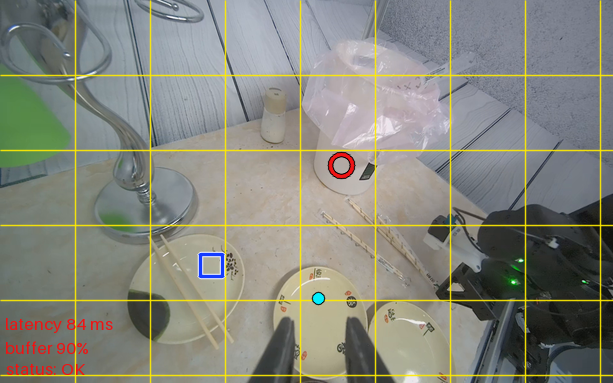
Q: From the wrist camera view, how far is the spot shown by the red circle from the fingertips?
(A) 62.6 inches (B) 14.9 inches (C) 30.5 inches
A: B
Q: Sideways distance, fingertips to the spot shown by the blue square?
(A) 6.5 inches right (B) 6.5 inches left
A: B
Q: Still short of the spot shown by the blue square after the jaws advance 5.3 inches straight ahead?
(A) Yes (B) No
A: A
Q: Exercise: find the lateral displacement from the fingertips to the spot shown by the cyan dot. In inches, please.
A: 0.3 inches right.
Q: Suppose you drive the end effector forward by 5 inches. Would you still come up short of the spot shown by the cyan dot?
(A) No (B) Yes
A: B
